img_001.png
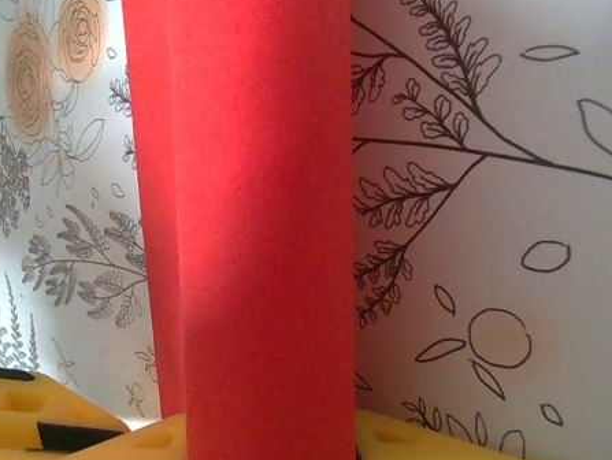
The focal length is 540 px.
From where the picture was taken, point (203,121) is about 2.3 in away.
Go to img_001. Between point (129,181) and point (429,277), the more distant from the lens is point (129,181).
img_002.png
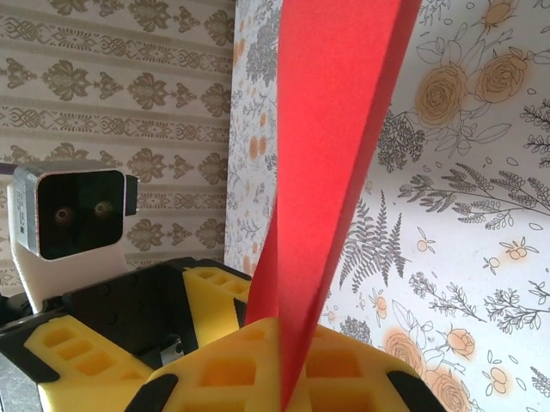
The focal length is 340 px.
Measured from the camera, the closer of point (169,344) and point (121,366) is point (121,366).
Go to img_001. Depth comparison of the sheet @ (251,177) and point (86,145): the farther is point (86,145).
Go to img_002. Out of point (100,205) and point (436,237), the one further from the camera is point (436,237).
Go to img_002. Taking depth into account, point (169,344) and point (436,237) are 7.3 in apart.
